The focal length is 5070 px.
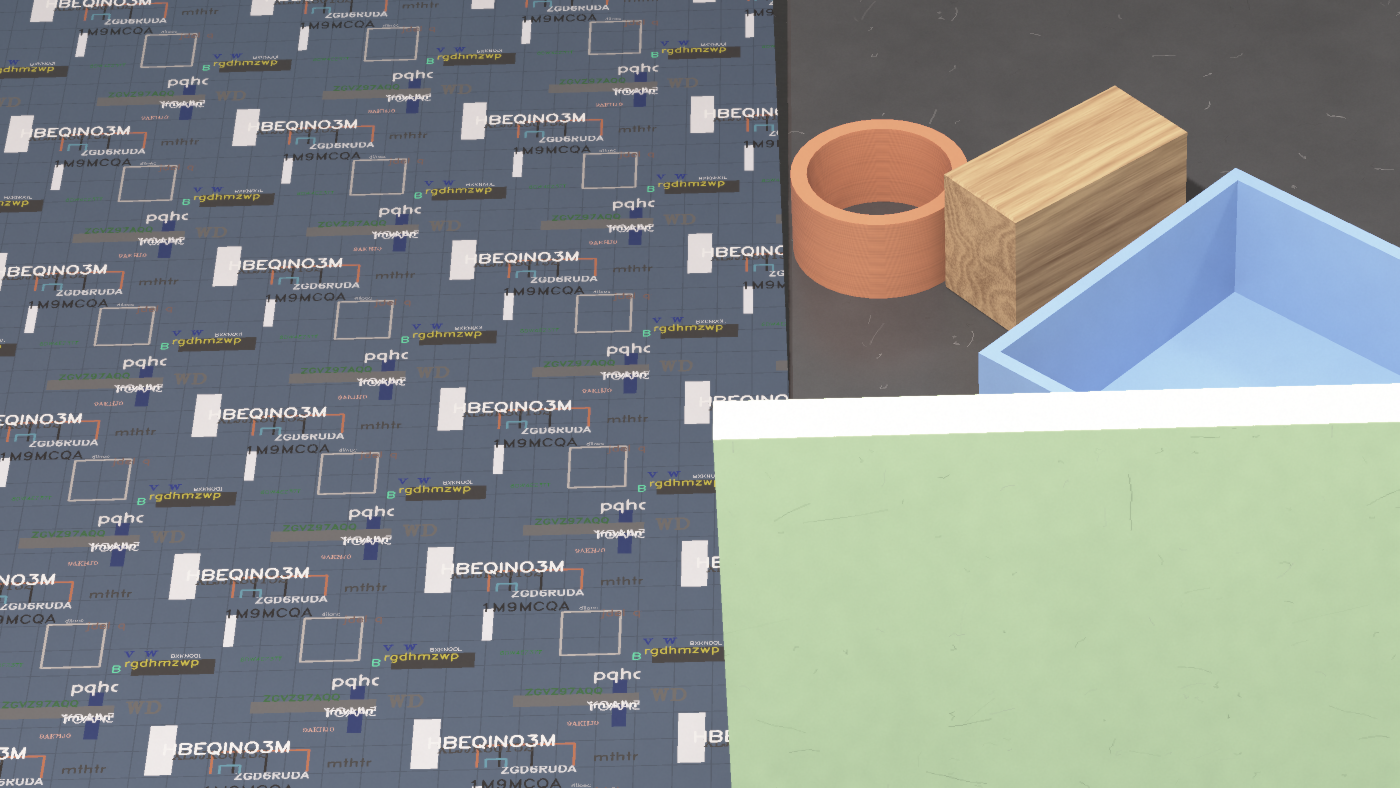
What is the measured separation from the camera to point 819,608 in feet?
5.700

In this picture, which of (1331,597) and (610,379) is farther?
(610,379)

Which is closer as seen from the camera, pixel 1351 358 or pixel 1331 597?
pixel 1331 597

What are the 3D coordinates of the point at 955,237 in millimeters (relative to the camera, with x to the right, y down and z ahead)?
(132, -81, 2621)

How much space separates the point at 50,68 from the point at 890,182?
135.6 centimetres

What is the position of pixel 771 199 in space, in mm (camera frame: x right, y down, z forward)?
(53, -143, 3739)

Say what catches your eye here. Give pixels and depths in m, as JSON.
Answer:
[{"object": "block", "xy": [1059, 203], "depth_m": 2.584}]

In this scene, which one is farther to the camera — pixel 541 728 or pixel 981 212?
pixel 541 728

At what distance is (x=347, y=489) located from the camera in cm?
350.0

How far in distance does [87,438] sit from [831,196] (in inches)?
39.45

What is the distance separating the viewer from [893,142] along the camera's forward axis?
2.686 metres

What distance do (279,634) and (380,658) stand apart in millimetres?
74

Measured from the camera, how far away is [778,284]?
3.659 metres

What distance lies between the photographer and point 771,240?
3.700 m

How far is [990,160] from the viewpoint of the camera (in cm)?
260.9

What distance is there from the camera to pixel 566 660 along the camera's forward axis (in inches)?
131.97

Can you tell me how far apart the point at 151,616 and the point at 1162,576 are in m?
1.760

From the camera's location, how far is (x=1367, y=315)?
2.568 meters
